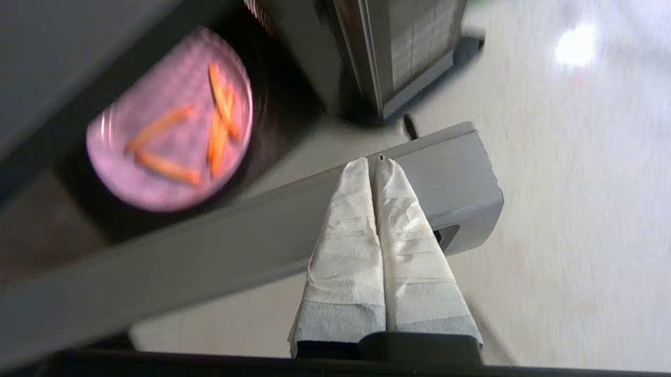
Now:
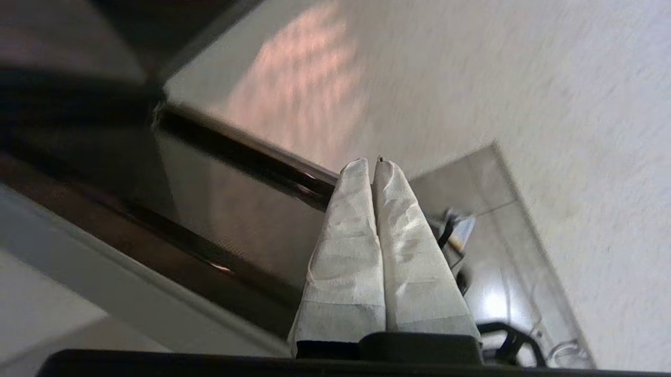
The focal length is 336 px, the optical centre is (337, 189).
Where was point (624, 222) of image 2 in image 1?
[616, 345]
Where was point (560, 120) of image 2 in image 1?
[527, 256]
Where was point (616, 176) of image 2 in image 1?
[592, 302]
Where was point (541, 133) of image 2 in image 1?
[514, 270]
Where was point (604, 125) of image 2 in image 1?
[567, 257]
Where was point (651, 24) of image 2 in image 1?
[576, 172]
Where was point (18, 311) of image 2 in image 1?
out of view
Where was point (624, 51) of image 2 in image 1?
[562, 194]
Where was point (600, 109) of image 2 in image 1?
[559, 243]
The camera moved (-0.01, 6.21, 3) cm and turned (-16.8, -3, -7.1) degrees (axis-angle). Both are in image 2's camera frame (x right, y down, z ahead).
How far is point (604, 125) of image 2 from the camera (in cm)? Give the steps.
Same point in image 1: (567, 257)
Lens distortion: small
Corrected for the turn = (567, 257) rotated by (16.8, 3, 7.1) degrees = (582, 188)
Parallax in y = 188 - 125 = 63 px
Pixels from centre = 188 - 189 = -1 px
Depth = (focal length × move down - pixels from centre × move ahead) / parallax = (336 × 6.21 - (-1) × 3) / 63 = (2086.56 - (-3)) / 63 = 2089.56 / 63 = 33.2 cm
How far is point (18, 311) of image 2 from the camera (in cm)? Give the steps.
Same point in image 1: out of view, so can't triangulate
Depth by eye ≈ 62.2 cm
